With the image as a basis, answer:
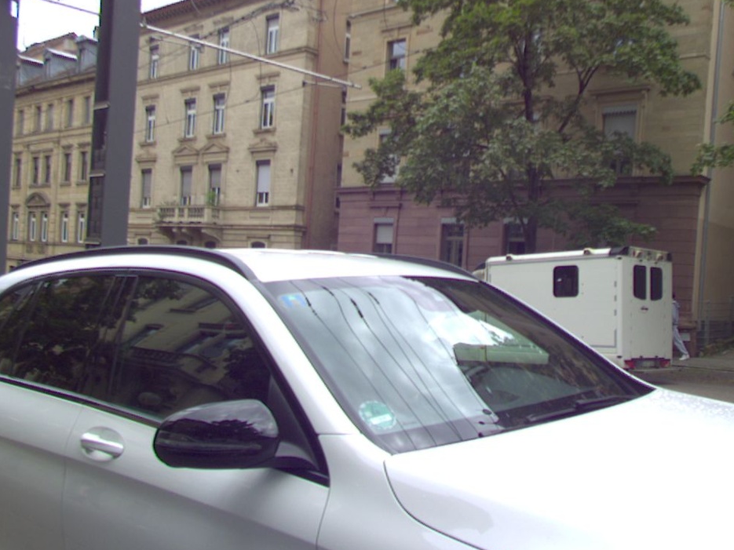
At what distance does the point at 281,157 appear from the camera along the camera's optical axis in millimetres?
34778

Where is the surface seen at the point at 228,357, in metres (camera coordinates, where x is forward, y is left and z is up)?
(4.30, 0.76, -0.44)

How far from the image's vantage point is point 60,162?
48798 millimetres

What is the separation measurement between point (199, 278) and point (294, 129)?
31.5m

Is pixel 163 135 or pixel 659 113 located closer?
pixel 659 113

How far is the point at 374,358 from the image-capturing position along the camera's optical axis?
11.9ft

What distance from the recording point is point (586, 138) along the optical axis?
71.3 ft

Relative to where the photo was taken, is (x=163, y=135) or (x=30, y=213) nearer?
(x=163, y=135)

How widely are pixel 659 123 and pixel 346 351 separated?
72.1ft

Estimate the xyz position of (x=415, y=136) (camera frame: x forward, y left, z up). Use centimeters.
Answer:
(2340, -145, 402)

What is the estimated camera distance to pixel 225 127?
37.7 meters

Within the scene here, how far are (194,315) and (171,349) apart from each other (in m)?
0.53

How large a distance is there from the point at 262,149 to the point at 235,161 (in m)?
2.19

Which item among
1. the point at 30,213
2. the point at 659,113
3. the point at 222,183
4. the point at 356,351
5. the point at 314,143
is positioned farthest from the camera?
the point at 30,213

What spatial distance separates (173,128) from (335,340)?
128 feet

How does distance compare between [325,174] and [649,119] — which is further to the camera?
[325,174]

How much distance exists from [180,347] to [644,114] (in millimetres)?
22254

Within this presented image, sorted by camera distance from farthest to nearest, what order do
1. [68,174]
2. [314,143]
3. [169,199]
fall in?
[68,174] → [169,199] → [314,143]

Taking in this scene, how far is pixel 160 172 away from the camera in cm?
4139

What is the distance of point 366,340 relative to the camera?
3630 mm

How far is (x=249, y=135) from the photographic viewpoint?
120ft

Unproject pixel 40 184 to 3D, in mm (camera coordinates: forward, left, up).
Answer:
(50580, 20798, 5592)

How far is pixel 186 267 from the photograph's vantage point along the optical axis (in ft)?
12.8
